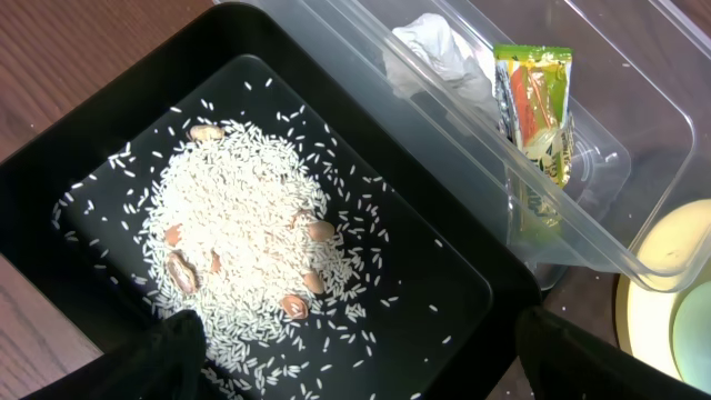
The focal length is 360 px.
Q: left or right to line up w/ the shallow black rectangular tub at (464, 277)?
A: right
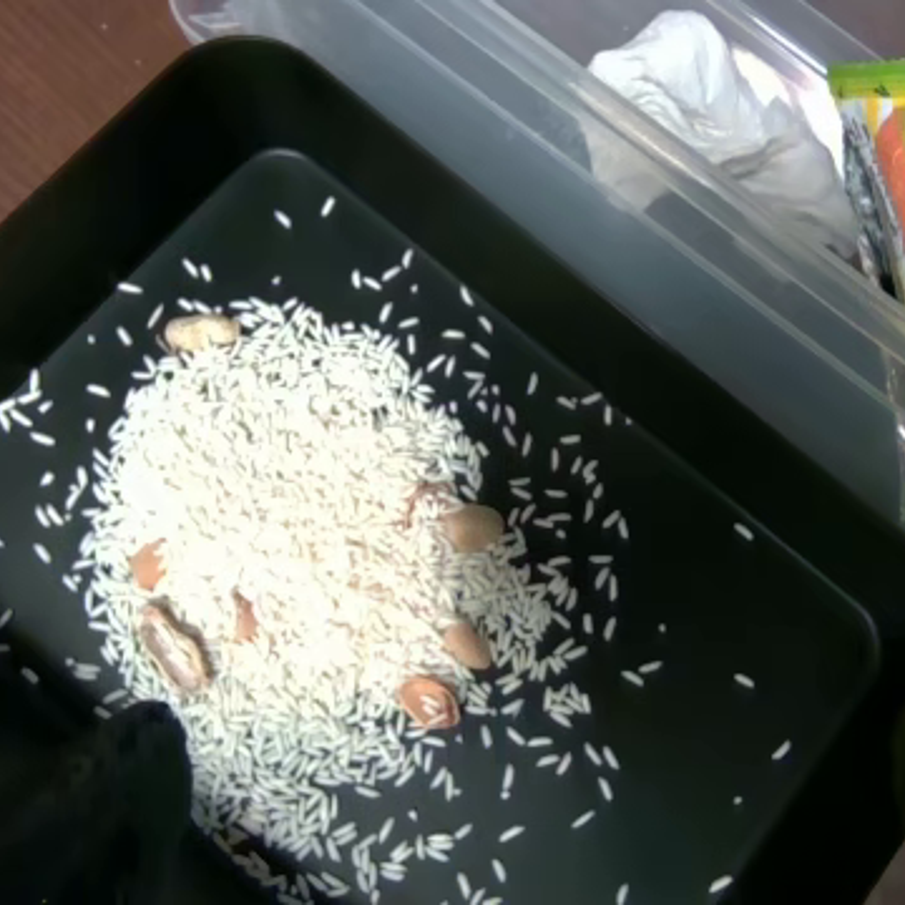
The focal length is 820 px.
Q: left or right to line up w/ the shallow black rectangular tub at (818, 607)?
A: right
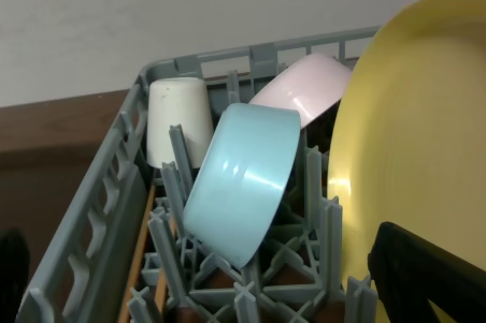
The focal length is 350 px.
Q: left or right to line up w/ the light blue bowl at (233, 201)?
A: right
